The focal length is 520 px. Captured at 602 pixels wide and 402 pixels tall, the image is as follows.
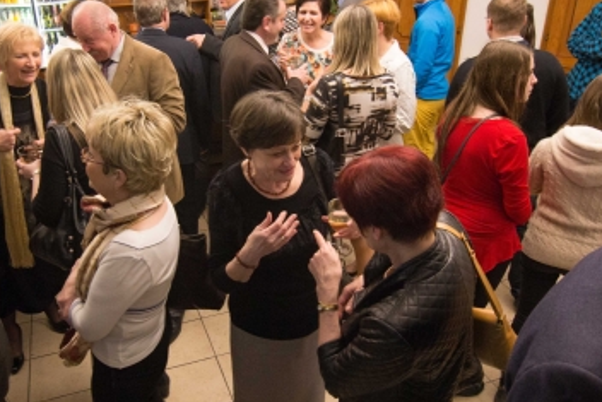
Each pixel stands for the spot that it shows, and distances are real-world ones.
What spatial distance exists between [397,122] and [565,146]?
931 millimetres

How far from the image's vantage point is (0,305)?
2.49 m

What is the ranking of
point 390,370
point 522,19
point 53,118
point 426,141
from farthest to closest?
point 426,141 → point 522,19 → point 53,118 → point 390,370

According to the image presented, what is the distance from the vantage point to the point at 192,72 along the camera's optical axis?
10.5 feet

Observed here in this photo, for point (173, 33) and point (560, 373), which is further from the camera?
point (173, 33)

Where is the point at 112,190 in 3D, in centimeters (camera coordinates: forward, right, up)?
(141, -53, 3)

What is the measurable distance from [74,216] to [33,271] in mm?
764

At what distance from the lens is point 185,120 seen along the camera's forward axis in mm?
2863

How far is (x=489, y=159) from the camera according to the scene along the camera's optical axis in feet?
6.88

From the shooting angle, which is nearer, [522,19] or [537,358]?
[537,358]

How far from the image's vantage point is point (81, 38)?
2573 millimetres

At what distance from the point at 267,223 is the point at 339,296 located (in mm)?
292

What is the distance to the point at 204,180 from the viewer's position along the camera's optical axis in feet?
13.0

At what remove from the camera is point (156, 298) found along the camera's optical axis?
1.54m

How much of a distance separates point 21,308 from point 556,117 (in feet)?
10.4

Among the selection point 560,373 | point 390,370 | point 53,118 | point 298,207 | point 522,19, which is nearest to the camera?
point 560,373

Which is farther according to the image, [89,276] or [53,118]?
[53,118]

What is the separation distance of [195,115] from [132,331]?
205cm

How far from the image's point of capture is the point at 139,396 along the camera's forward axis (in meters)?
1.61

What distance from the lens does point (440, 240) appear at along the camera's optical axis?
129 centimetres

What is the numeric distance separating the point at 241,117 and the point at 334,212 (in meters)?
0.41

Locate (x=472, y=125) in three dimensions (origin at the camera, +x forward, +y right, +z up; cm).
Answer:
(210, 66, 29)

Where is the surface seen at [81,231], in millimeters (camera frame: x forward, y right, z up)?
(1999, -882, -124)
